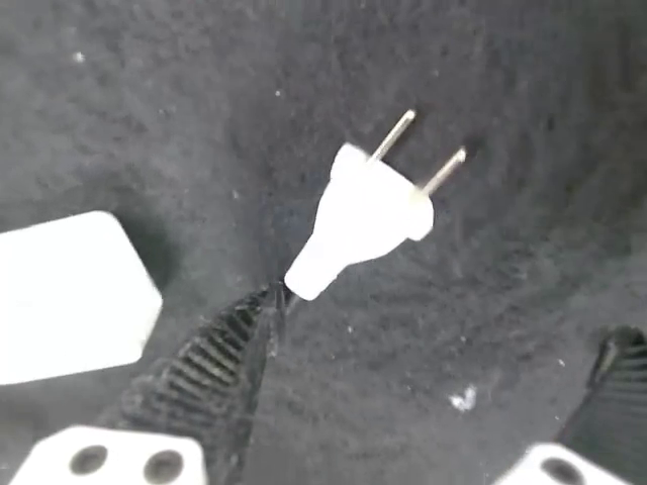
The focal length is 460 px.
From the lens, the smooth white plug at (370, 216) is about 0.107 m away.
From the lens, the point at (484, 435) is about 0.160 m away.
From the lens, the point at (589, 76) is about 0.091 m away.
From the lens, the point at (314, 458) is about 0.165 m away.
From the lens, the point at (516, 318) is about 0.129 m away.
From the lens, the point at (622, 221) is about 0.111 m away.
